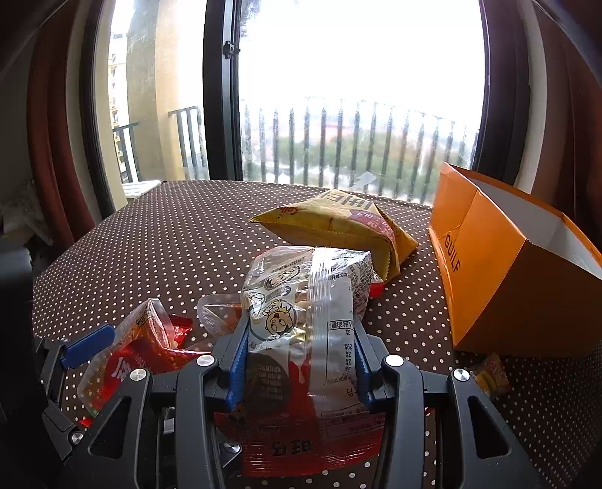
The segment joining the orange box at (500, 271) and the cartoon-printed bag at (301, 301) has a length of 14.0 cm.
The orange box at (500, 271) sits 11.8 cm from the camera.
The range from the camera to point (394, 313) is 20.4 cm.
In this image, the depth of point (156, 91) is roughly 145.5 cm.
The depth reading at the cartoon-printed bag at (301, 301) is 9.8 cm.
